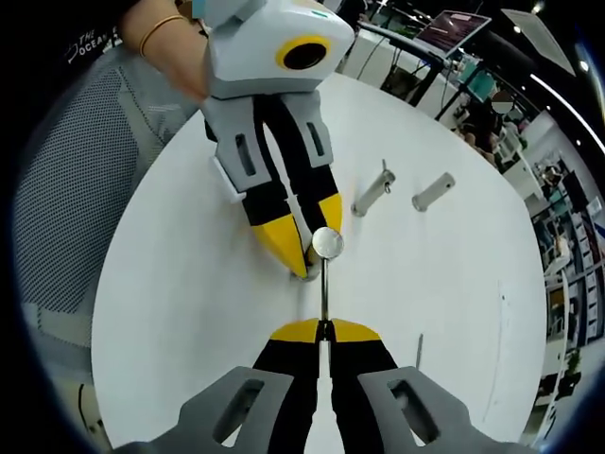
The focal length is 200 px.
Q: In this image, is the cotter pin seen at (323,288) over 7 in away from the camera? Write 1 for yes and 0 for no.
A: 0
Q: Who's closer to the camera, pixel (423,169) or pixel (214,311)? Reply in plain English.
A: Pixel (214,311), it seems.
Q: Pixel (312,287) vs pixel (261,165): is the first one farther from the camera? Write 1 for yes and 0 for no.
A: 1
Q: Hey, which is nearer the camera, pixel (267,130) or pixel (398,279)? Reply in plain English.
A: Pixel (398,279) sits closer.
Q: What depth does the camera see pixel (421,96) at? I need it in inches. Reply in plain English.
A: About 22.3 in.
